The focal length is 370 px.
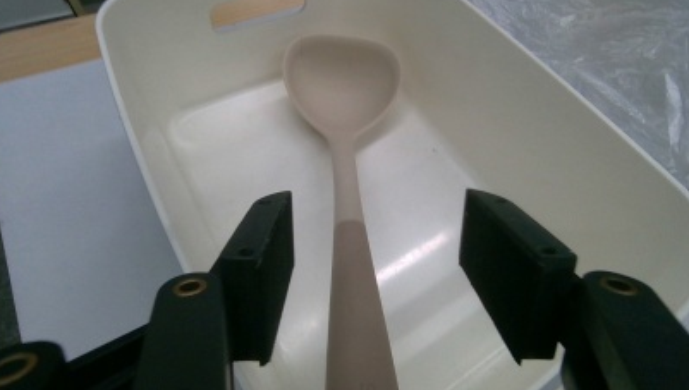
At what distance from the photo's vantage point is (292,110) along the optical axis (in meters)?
0.291

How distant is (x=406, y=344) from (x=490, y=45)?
185 mm

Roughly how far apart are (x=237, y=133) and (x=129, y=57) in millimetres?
85

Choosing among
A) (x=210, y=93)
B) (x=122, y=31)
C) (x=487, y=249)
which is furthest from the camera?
(x=210, y=93)

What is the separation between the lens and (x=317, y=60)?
27.7cm

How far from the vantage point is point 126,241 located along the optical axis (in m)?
0.225

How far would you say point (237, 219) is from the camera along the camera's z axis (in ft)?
0.788

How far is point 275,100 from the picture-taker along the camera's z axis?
0.295 m

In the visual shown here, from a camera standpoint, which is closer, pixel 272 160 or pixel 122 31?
pixel 122 31

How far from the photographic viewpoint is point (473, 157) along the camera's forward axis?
27.2cm

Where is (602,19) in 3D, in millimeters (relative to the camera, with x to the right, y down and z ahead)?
(272, -185, 397)

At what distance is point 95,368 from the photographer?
0.061 m

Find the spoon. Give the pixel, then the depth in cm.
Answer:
(342, 86), 28.5 cm

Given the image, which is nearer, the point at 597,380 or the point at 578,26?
the point at 597,380

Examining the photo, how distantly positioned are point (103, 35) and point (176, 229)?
0.380 feet

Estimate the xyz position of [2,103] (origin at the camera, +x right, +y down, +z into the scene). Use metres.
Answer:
(-0.250, -0.067, 0.267)

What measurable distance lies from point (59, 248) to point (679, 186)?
1.078 ft

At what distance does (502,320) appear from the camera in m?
0.083
